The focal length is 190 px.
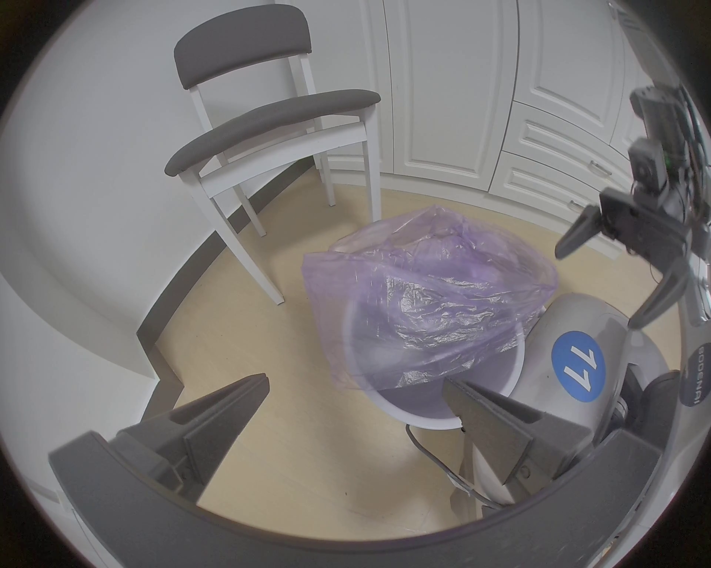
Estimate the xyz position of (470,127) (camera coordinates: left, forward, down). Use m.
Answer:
(-0.388, 0.467, -0.529)

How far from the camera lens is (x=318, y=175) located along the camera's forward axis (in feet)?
3.25

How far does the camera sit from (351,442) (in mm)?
331

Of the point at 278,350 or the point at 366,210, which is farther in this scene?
the point at 366,210

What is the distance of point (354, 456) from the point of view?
313 mm

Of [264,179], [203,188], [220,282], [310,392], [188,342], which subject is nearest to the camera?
[203,188]

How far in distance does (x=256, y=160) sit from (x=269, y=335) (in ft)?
1.39

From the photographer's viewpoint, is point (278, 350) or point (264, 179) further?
point (264, 179)

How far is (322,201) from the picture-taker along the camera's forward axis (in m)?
0.82

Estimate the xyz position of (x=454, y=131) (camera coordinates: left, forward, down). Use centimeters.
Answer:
(-34.3, 50.4, -53.2)

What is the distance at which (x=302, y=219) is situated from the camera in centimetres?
75.5

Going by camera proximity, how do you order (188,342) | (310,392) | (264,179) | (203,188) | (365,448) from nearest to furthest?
(203,188)
(365,448)
(310,392)
(188,342)
(264,179)

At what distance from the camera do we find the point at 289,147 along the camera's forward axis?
281 millimetres

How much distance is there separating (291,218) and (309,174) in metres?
0.44

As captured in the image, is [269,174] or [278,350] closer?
[278,350]

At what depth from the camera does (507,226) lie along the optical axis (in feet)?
2.04

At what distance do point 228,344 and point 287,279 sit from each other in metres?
0.27

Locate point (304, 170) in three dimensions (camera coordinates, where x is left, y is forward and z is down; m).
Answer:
(0.309, 1.041, -0.694)

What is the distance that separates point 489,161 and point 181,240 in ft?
3.88

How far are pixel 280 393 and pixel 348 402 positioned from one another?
0.17 meters

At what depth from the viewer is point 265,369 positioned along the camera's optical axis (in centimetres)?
44.2

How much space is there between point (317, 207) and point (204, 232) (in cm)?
49.0

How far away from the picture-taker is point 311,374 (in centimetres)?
42.6
